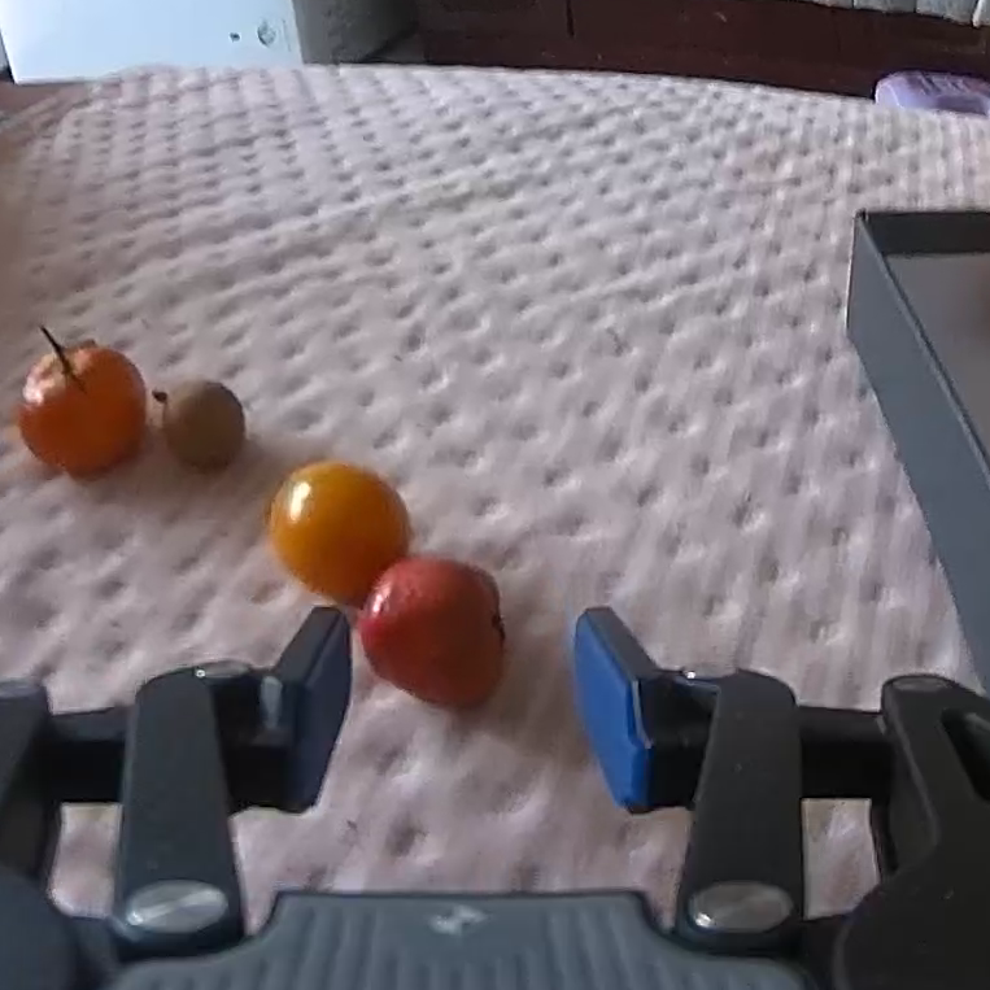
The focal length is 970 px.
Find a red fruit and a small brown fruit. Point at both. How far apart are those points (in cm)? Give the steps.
Red fruit: pixel (435, 618), depth ≈ 18.3 cm
Small brown fruit: pixel (197, 419), depth ≈ 25.9 cm
Offset in the image plane ≈ 7.7 cm
Depth offset = 25.9 − 18.3 = 7.6 cm
Total distance = √(offset in the image plane² + depth offset²) = √(7.7² + 7.6²) = 10.8 cm
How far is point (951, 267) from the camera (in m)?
0.266
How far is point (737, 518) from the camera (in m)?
0.233
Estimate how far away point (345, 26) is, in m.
1.845
